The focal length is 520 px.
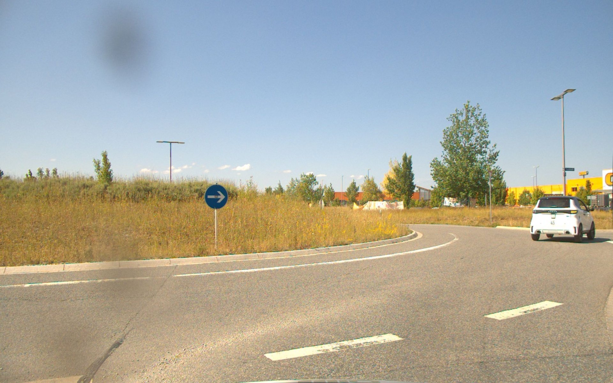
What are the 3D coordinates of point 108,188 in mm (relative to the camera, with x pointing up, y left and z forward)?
(5, 6939, 17620)

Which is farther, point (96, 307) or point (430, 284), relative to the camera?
point (430, 284)

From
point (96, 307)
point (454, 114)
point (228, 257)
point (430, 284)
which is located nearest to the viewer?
point (96, 307)

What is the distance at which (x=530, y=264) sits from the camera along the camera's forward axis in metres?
10.7

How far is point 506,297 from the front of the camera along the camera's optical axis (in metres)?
7.31

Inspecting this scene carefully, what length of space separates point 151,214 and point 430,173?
1643 inches

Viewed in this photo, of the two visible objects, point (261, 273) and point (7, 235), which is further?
point (7, 235)

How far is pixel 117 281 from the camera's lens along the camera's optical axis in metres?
8.84

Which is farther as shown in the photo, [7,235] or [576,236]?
[576,236]

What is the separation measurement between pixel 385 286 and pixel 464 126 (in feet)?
147

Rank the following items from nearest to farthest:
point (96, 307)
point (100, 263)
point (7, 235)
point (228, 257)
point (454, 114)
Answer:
point (96, 307)
point (100, 263)
point (228, 257)
point (7, 235)
point (454, 114)

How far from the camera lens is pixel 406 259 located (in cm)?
1162

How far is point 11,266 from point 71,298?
3.59m

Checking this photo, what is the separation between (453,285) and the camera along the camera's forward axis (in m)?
8.26

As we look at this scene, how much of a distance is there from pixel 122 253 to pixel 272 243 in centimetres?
348

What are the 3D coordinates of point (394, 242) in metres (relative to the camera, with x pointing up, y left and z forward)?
(-1.57, -2.53, 15.71)

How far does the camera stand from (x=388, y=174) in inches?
3066

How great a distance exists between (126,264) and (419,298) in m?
6.09

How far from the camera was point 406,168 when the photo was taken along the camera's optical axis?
59554 mm

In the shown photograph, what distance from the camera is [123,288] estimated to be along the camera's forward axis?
811 centimetres

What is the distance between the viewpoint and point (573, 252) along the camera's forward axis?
1303 cm

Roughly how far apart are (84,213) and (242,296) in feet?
30.1

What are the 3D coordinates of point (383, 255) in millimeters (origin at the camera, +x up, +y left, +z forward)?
(-1532, -1734, 12370)
